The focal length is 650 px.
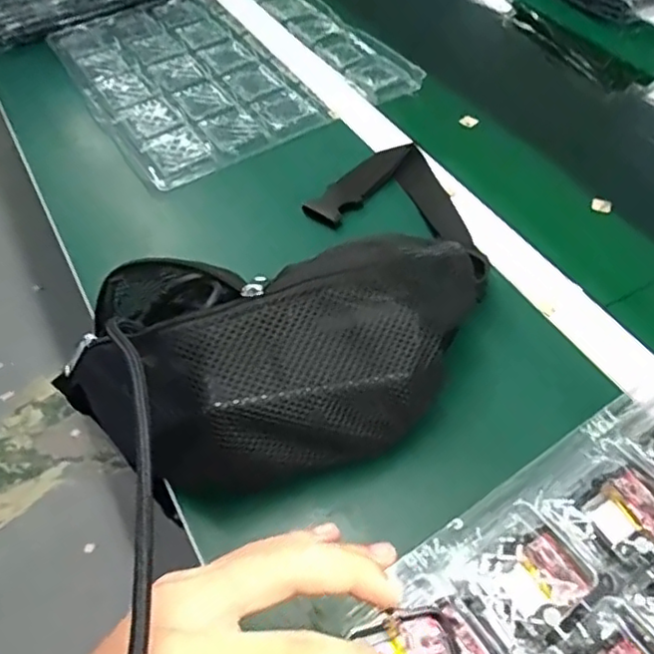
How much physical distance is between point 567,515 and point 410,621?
0.087 meters

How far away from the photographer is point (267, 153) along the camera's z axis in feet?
2.091

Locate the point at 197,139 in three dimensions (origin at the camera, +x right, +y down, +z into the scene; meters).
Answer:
(-0.127, -0.187, 0.646)

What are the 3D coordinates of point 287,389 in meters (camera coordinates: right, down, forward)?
(-0.022, 0.036, 0.378)

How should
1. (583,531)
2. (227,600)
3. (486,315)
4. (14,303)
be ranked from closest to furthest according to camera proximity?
(227,600), (583,531), (486,315), (14,303)

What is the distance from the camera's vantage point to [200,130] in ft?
2.154

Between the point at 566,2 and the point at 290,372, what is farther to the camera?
the point at 566,2

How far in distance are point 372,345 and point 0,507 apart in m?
1.039

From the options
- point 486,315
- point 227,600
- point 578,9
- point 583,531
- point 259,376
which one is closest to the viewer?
point 227,600

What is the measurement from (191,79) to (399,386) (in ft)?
1.569

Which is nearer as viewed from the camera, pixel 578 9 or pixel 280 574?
pixel 280 574

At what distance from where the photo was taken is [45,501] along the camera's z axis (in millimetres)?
1183

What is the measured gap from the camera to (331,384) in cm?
38.4

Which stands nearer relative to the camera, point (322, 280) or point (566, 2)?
point (322, 280)

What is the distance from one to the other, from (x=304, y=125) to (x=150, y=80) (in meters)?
0.197

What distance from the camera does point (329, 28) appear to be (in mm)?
767

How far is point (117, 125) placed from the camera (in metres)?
0.671

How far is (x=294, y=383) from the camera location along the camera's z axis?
1.244ft

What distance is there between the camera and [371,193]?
58.8cm

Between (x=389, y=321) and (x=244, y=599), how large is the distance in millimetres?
200

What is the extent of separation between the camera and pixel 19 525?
3.820 ft

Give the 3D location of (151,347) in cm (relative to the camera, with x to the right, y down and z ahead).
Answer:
(-10.0, 1.2, 37.5)

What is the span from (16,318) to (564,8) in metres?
1.261
